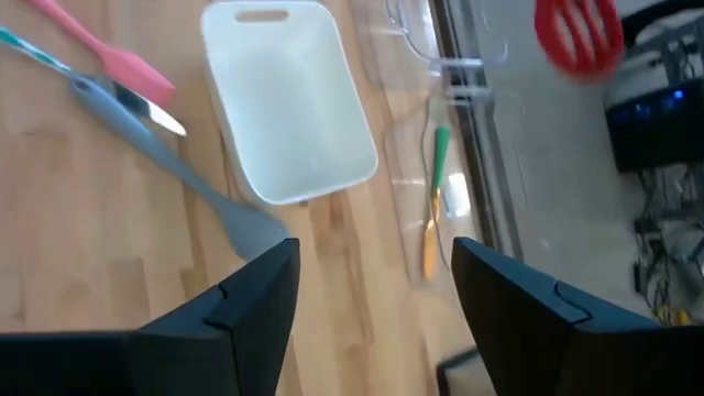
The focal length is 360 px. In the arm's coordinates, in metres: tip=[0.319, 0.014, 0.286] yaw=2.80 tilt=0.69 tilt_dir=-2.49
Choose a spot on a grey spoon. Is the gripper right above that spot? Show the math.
Grey spoon: pixel (255, 229)
Going straight down, the gripper lands at: (243, 263)
Offset right in the image ≈ 0.011 m
Offset up in the image ≈ 0.037 m
Image right, in the arm's axes = (cos(yaw), sin(yaw)) = (cos(2.80), sin(2.80)) = (-0.942, 0.335)
Image up, in the arm's axes = (-sin(yaw), cos(yaw)) = (-0.335, -0.942)
Move = offset right × image right + offset up × image up = 0.011 × (-0.942, 0.335) + 0.037 × (-0.335, -0.942) = (-0.023, -0.031) m
New position = tip + move = (0.319, 0.014) + (-0.023, -0.031) = (0.296, -0.017) m
Distance to move = √((-0.023)² + (-0.031)²) = 0.039 m
Lined up (within 0.02 m)? 0.039 ≥ 0.02, so no
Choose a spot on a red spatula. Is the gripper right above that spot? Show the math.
Red spatula: pixel (125, 67)
Going straight down, the gripper lands at: (243, 263)
Offset right in the image ≈ -0.127 m
Offset up in the image ≈ 0.187 m
Image right, in the arm's axes = (cos(yaw), sin(yaw)) = (cos(2.80), sin(2.80)) = (-0.942, 0.335)
Image up, in the arm's axes = (-sin(yaw), cos(yaw)) = (-0.335, -0.942)
Move = offset right × image right + offset up × image up = -0.127 × (-0.942, 0.335) + 0.187 × (-0.335, -0.942) = (0.057, -0.219) m
New position = tip + move = (0.319, 0.014) + (0.057, -0.219) = (0.376, -0.205) m
Distance to move = √(0.057² + (-0.219)²) = 0.226 m
Lined up (within 0.02 m)? 0.226 ≥ 0.02, so no
